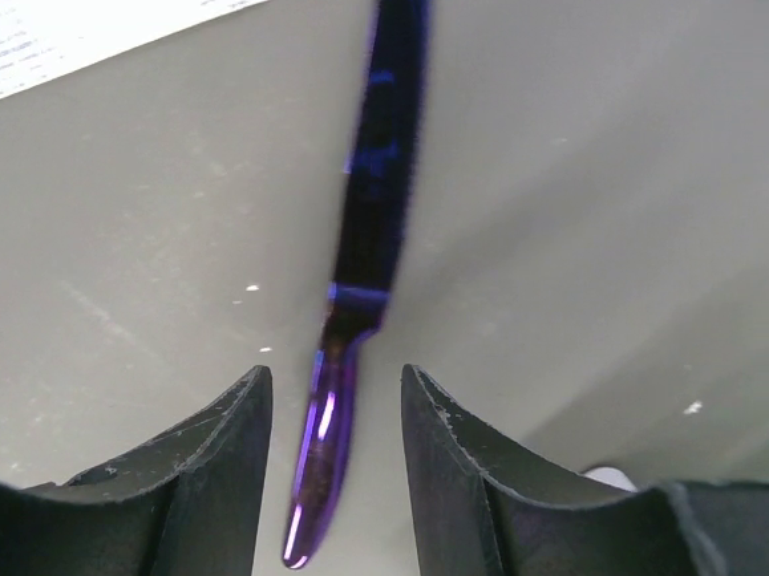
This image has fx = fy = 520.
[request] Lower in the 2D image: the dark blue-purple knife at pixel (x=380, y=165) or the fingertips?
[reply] The fingertips.
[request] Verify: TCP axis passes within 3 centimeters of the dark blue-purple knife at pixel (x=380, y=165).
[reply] No.
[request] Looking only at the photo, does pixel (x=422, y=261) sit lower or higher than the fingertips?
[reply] Higher.
